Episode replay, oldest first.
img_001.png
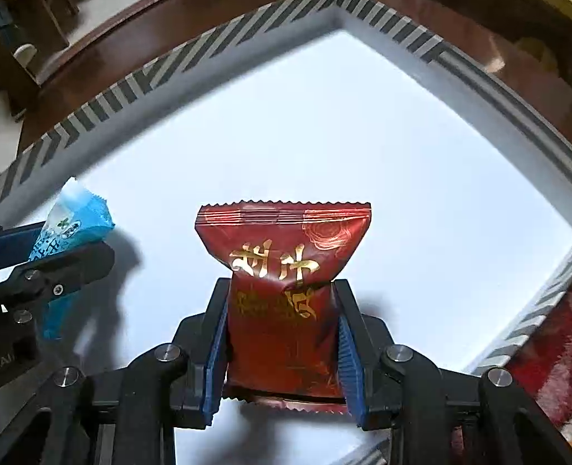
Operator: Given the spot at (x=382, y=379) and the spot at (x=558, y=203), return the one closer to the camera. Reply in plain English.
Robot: When the spot at (x=382, y=379) and the spot at (x=558, y=203) are compared by distance to the camera, the closer is the spot at (x=382, y=379).
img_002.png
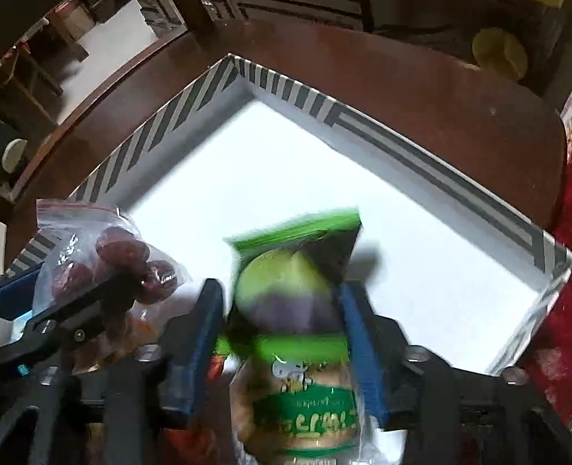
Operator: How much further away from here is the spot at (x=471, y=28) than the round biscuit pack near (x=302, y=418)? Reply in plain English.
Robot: Measured from the camera, the spot at (x=471, y=28) sits behind the round biscuit pack near (x=302, y=418) by 21 cm.
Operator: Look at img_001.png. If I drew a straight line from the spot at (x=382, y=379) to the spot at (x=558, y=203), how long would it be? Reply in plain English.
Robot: The direct distance between the spot at (x=382, y=379) and the spot at (x=558, y=203) works out to 14 cm.
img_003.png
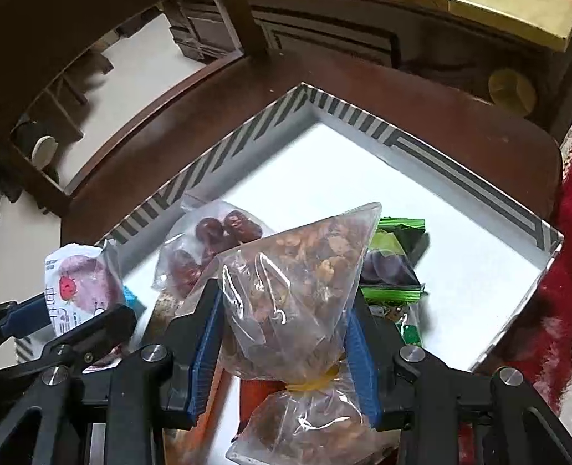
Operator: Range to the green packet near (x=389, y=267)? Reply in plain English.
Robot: The range from the camera to the green packet near (x=389, y=267) is 16 cm.
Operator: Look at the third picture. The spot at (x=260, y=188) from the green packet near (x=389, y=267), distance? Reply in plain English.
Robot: The distance of the spot at (x=260, y=188) from the green packet near (x=389, y=267) is about 13 cm.
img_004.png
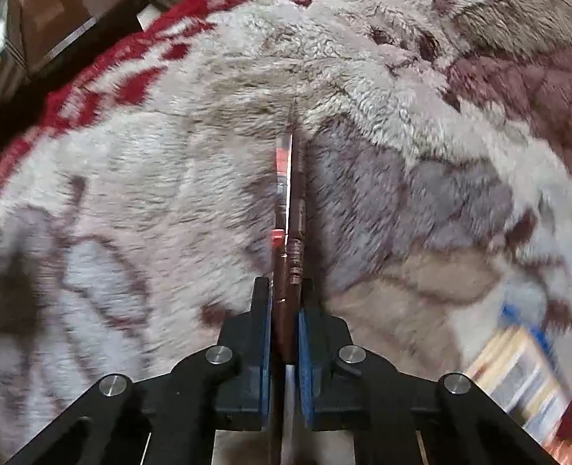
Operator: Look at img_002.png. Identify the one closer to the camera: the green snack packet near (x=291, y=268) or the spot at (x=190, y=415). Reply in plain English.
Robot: Of the two, the green snack packet near (x=291, y=268) and the spot at (x=190, y=415), the one nearest the camera is the spot at (x=190, y=415).
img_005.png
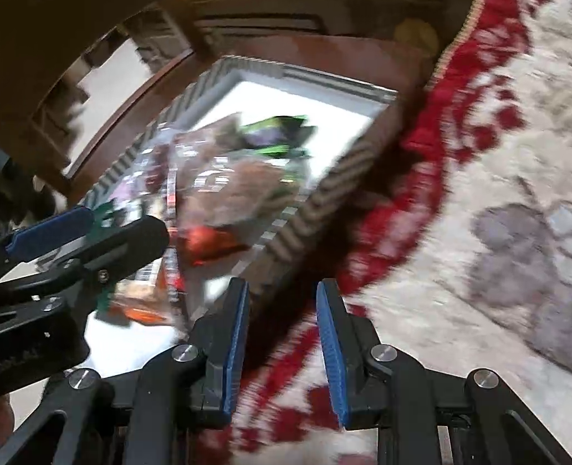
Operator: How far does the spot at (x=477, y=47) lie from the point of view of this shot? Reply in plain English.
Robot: The spot at (x=477, y=47) lies at roughly 28 cm from the camera.
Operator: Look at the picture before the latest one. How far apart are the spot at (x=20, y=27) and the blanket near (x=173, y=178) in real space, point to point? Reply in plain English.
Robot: Straight-line distance, the spot at (x=20, y=27) to the blanket near (x=173, y=178): 28 cm.
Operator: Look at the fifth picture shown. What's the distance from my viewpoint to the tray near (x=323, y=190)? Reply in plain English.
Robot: Along the camera's viewing axis, the tray near (x=323, y=190) is 22 cm out.
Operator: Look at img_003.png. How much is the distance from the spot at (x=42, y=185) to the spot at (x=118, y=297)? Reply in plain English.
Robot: The spot at (x=42, y=185) and the spot at (x=118, y=297) sit about 25 cm from each other.
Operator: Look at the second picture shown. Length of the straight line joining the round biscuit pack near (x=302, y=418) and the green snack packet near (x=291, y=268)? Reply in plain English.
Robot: Between the round biscuit pack near (x=302, y=418) and the green snack packet near (x=291, y=268), the distance is 5 cm.
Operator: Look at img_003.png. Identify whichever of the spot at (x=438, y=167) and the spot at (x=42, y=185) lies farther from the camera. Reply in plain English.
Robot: Between the spot at (x=438, y=167) and the spot at (x=42, y=185), the greater distance from the camera belongs to the spot at (x=42, y=185).
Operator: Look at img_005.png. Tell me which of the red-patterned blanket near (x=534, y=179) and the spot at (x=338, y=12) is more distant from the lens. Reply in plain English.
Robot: Comparing the spot at (x=338, y=12) and the red-patterned blanket near (x=534, y=179), the more distant object is the spot at (x=338, y=12).
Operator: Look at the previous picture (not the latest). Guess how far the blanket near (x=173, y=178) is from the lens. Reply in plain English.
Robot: The distance between the camera and the blanket near (x=173, y=178) comes out to 14 cm.
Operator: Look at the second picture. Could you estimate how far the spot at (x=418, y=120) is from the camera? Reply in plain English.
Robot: From the lens, the spot at (x=418, y=120) is about 18 cm away.
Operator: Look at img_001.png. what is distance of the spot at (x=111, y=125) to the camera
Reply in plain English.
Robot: Along the camera's viewing axis, the spot at (x=111, y=125) is 19 cm out.
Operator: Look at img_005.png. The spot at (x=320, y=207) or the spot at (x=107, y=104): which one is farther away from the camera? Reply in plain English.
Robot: Looking at the spot at (x=320, y=207) and the spot at (x=107, y=104), the one further back is the spot at (x=107, y=104).
